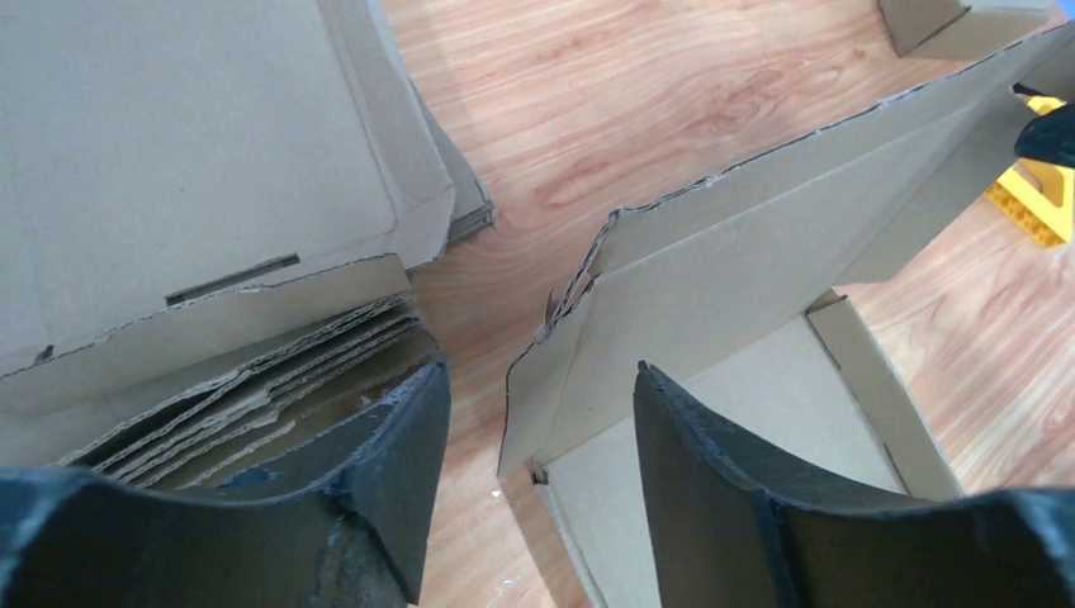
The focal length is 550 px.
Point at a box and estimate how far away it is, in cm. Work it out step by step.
Pixel: (938, 28)
Endpoints: (889, 30), (1033, 30)
Size in the image = 1033 − 889 = 144 px
Actual size ≈ 10.5 cm
Depth = focal length × actual size / size in the image = 550 × 10.5 / 144 = 40.1 cm
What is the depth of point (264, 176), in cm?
21.5
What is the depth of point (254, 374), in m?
0.176
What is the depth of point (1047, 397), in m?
0.377
